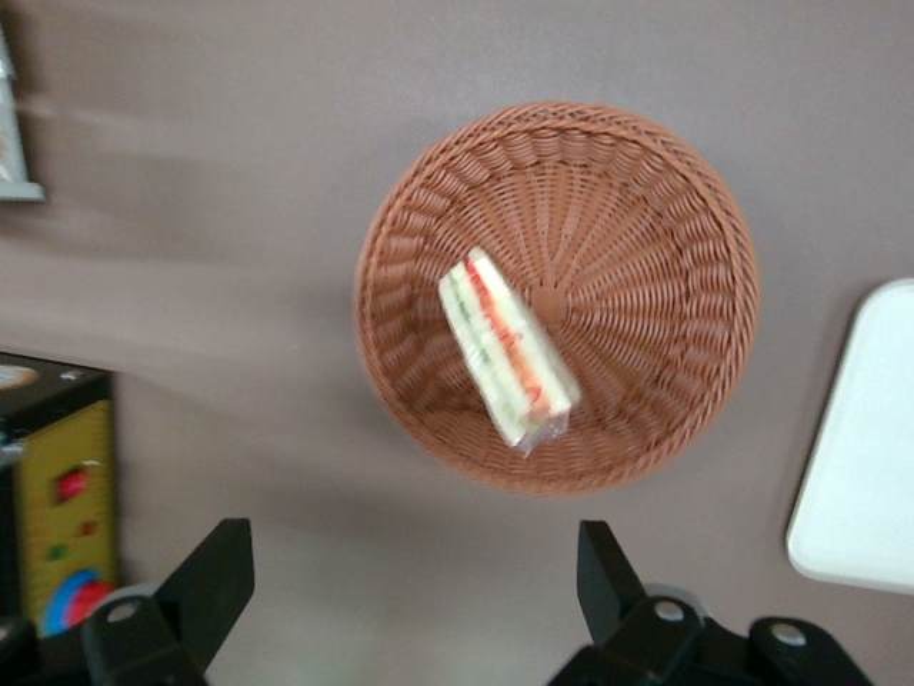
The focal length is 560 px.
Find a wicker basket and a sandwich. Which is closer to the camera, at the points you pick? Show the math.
Wicker basket: at (670, 230), depth ≈ 42.4 cm
Sandwich: at (507, 350), depth ≈ 37.3 cm
Comparison: 37.3 < 42.4
Answer: sandwich
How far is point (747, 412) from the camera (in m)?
0.470
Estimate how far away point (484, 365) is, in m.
0.378
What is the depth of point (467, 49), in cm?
41.6
